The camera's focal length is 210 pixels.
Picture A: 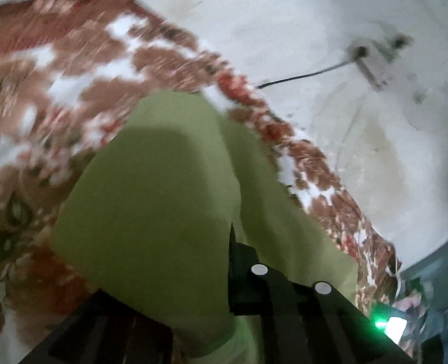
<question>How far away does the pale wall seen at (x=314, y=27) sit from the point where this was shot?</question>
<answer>18.2 in</answer>
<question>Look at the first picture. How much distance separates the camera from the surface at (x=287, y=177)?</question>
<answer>20.9 in</answer>
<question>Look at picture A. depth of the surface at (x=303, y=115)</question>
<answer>25.0 in</answer>
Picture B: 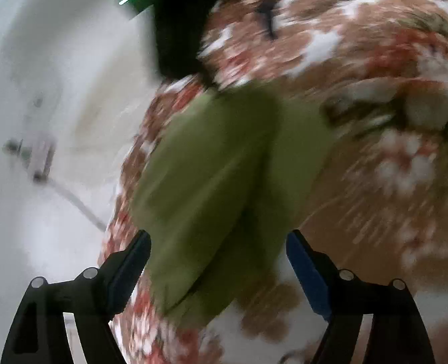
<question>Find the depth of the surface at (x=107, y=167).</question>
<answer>29.4 in</answer>
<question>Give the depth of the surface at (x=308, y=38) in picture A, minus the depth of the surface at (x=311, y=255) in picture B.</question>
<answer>15.8 in</answer>
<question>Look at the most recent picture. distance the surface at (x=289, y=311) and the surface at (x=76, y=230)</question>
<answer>36.2 in</answer>
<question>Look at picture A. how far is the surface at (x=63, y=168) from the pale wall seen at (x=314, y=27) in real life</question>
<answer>28.3 in</answer>
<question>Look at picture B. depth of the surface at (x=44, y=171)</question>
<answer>23.0 in</answer>
